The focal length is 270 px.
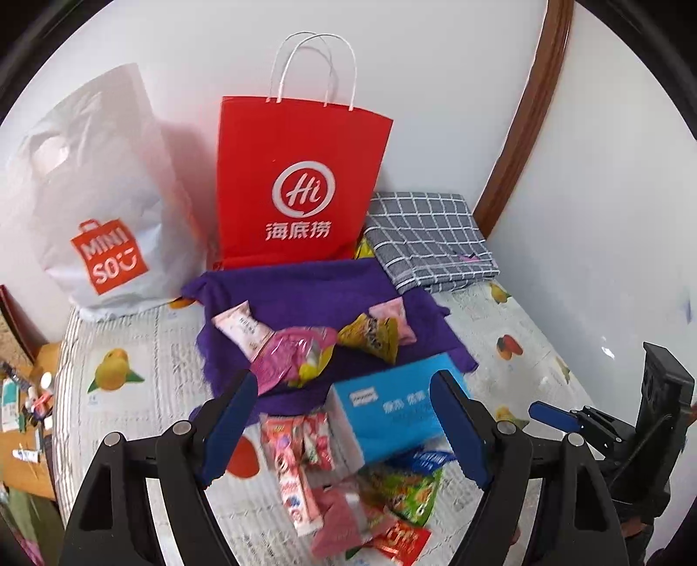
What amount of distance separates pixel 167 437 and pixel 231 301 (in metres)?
0.32

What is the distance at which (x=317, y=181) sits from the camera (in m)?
0.33

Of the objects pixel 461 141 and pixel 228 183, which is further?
pixel 461 141

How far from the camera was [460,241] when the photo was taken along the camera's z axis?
57.5 cm

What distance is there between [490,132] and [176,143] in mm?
689

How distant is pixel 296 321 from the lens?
37.4 cm

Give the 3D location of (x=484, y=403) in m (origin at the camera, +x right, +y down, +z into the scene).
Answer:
(0.209, 0.150, 0.339)

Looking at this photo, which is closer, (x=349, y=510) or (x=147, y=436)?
(x=349, y=510)

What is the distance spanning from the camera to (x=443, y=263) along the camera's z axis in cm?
47.9

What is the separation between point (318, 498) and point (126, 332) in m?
0.33

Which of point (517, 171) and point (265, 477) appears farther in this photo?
point (517, 171)

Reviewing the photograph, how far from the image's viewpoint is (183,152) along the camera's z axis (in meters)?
0.31

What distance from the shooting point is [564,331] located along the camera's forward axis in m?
0.55

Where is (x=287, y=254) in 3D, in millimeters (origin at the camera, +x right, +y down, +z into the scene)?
(-86, -74, 404)

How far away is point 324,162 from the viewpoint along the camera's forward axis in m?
0.31

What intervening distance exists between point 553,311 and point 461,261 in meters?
0.36

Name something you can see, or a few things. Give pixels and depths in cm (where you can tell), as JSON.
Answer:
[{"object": "pink snack packet", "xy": [242, 329], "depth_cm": 31.5}, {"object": "crumpled magenta packet", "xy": [288, 357], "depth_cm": 26.0}, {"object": "green packet", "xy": [405, 488], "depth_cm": 20.7}, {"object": "blue box", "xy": [397, 401], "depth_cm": 25.3}, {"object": "pink pouch", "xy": [394, 316]}, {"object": "yellow-green packet", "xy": [370, 338], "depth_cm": 33.4}]

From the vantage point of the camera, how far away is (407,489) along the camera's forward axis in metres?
0.21
